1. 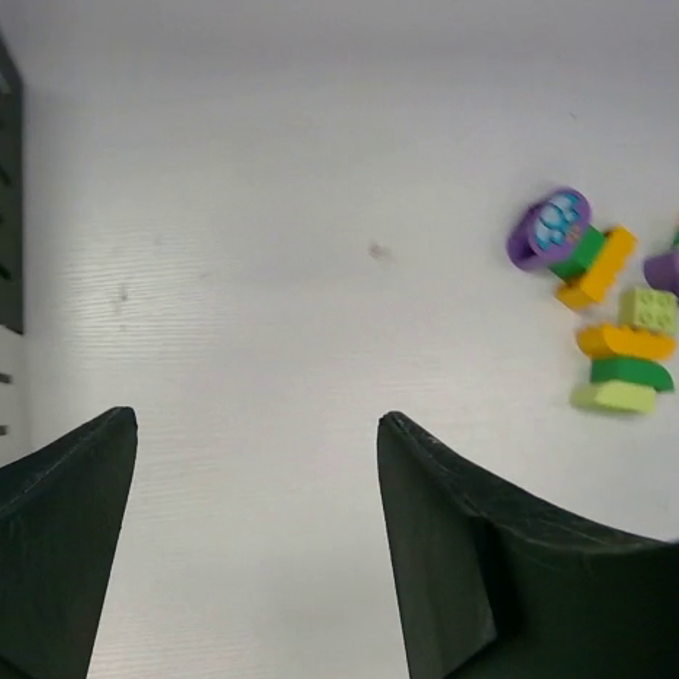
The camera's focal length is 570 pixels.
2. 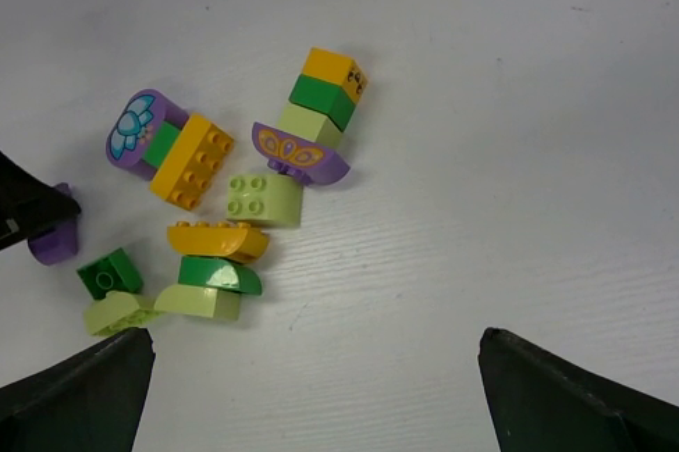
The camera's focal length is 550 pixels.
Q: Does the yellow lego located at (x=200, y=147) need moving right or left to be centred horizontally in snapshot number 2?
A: right
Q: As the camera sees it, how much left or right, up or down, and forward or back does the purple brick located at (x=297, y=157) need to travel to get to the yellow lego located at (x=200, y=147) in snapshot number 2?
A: left 67 mm; up 13 mm; forward 32 mm
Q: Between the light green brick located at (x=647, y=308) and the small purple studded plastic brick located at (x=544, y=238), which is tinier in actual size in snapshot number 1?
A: the light green brick
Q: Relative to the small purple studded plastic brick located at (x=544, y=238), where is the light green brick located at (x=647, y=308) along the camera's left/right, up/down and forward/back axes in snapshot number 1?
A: right 90 mm; down 50 mm; forward 19 mm
